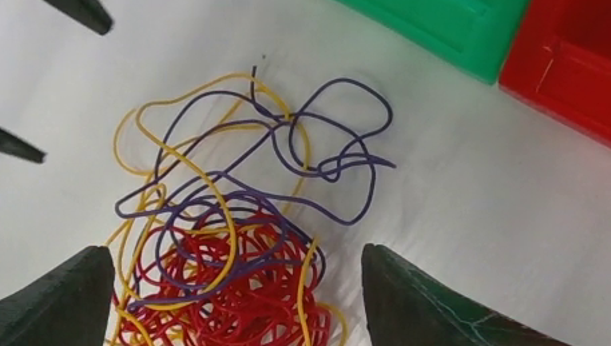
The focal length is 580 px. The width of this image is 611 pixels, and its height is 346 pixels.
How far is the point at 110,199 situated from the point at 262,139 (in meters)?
0.105

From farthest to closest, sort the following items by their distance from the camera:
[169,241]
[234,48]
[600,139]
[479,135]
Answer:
1. [234,48]
2. [169,241]
3. [479,135]
4. [600,139]

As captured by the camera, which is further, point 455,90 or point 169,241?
point 169,241

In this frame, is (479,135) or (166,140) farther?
(166,140)

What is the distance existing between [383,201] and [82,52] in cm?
22.6

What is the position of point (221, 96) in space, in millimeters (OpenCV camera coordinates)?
(-47, -42, 319)

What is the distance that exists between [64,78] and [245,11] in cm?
13.8

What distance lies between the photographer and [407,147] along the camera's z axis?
0.274 metres

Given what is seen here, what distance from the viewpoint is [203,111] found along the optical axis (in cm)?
32.2

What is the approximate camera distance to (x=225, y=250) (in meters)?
0.249

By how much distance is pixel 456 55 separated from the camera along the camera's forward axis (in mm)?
241

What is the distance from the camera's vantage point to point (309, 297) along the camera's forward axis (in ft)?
0.846

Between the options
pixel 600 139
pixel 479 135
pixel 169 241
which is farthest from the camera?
pixel 169 241

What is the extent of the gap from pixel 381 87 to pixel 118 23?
0.182m

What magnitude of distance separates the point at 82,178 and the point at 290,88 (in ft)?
0.479

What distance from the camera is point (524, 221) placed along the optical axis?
249mm

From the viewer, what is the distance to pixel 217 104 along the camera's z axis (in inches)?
12.56

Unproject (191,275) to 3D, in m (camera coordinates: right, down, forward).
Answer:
(-0.050, 0.045, 0.246)

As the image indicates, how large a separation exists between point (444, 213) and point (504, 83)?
0.202 ft

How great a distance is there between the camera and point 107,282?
5.36 inches

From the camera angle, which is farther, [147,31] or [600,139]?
[147,31]

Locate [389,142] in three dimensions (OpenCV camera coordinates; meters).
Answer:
(0.038, -0.014, 0.278)

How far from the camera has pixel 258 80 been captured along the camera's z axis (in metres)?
0.311
